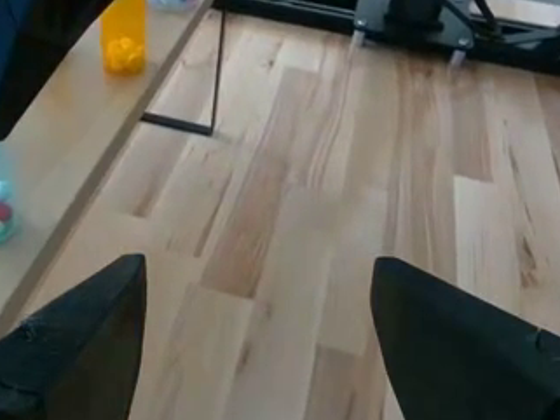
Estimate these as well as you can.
Could you tell me how far to the left or right the orange bottle is from the fingers?
A. 6 cm to the left
B. 6 cm to the right
A. 6 cm to the left
To have my jaws aim straight at the orange bottle, which way in my camera view: up or down?
A. up
B. down
A. up
